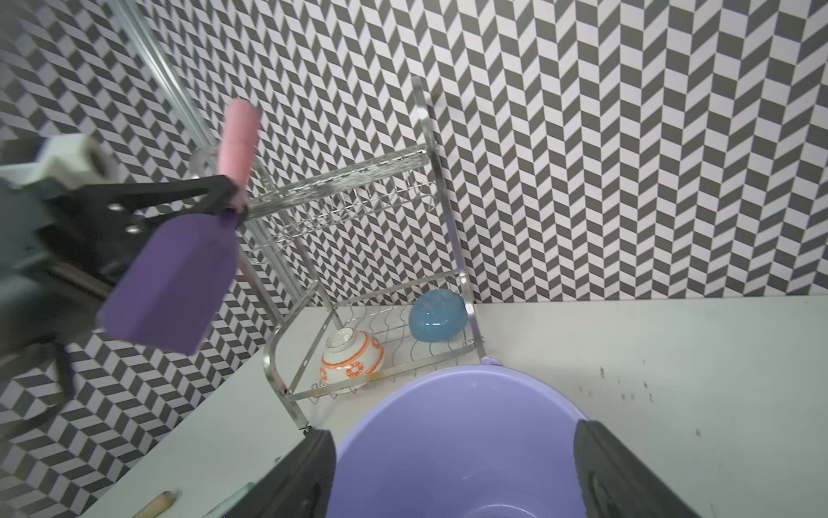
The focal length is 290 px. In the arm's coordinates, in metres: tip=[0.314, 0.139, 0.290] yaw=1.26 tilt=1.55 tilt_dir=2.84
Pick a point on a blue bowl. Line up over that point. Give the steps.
Blue bowl: at (437, 314)
Where the gripper would land: below the image
Gap right in the image: about -0.059 m
Gap up in the image: about 0.347 m
Image right, in the arm's axes = (cos(yaw), sin(yaw)) = (cos(1.26), sin(1.26)) = (0.306, 0.952)
Image up, in the arm's axes = (-sin(yaw), cos(yaw)) = (-0.952, 0.306)
Move = gap right * image right + gap up * image up = -0.059 * (0.306, 0.952) + 0.347 * (-0.952, 0.306) = (-0.348, 0.050) m
Target = tip + move = (0.314, 0.139) + (-0.348, 0.050) = (-0.034, 0.189) m
Length of the move = sqrt((-0.348)^2 + 0.050^2) = 0.352 m
Lined up before the move (within 0.02 m)? 0.352 >= 0.02, so no
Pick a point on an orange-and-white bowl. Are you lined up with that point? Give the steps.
Orange-and-white bowl: at (351, 358)
Where the gripper would land: below the image
Gap right in the image: about -0.198 m
Gap up in the image: about 0.281 m
Image right, in the arm's axes = (cos(yaw), sin(yaw)) = (cos(1.26), sin(1.26)) = (0.306, 0.952)
Image up, in the arm's axes = (-sin(yaw), cos(yaw)) = (-0.952, 0.306)
Move = gap right * image right + gap up * image up = -0.198 * (0.306, 0.952) + 0.281 * (-0.952, 0.306) = (-0.328, -0.103) m
Target = tip + move = (0.314, 0.139) + (-0.328, -0.103) = (-0.014, 0.036) m
Length of the move = sqrt((-0.328)^2 + (-0.103)^2) = 0.344 m
Lined up (within 0.02 m)? 0.344 >= 0.02, so no
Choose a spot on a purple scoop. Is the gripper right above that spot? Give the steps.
Purple scoop: at (174, 286)
Where the gripper would land: below the image
Gap right in the image: about -0.157 m
Gap up in the image: about 0.090 m
Image right, in the arm's axes = (cos(yaw), sin(yaw)) = (cos(1.26), sin(1.26)) = (0.306, 0.952)
Image up, in the arm's axes = (-sin(yaw), cos(yaw)) = (-0.952, 0.306)
Move = gap right * image right + gap up * image up = -0.157 * (0.306, 0.952) + 0.090 * (-0.952, 0.306) = (-0.134, -0.122) m
Target = tip + move = (0.314, 0.139) + (-0.134, -0.122) = (0.180, 0.017) m
Length of the move = sqrt((-0.134)^2 + (-0.122)^2) = 0.181 m
Lined up (within 0.02 m)? 0.181 >= 0.02, so no
